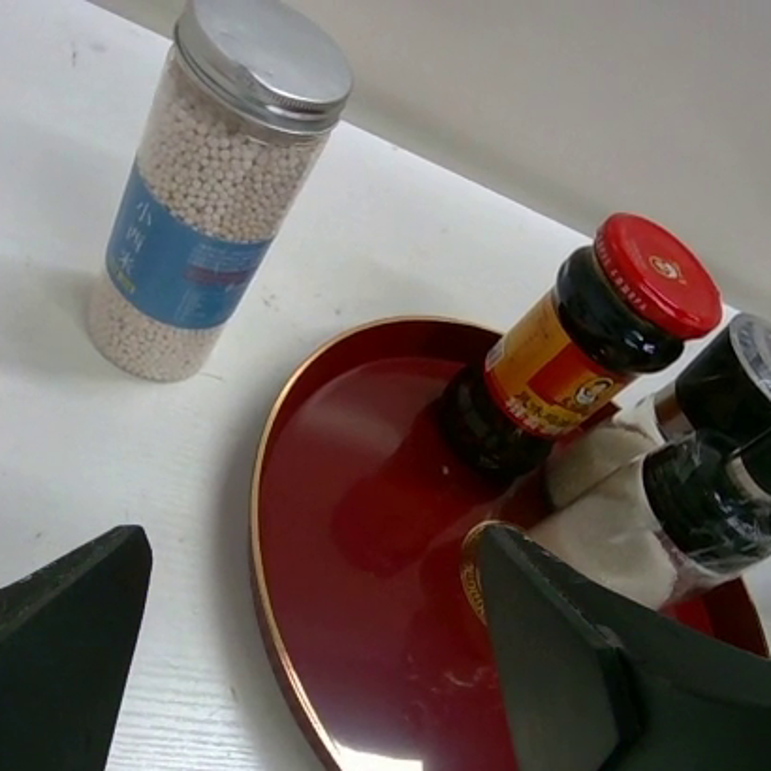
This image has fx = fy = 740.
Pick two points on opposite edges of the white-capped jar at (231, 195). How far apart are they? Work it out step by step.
Physical span ≈ 5.5 cm
Opposite edges: (134, 165), (285, 212)
Apparent span = √((285 - 134)² + (212 - 165)²) = 158 px
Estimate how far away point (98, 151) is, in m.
0.390
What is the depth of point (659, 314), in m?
0.295
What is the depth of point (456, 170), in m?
0.581
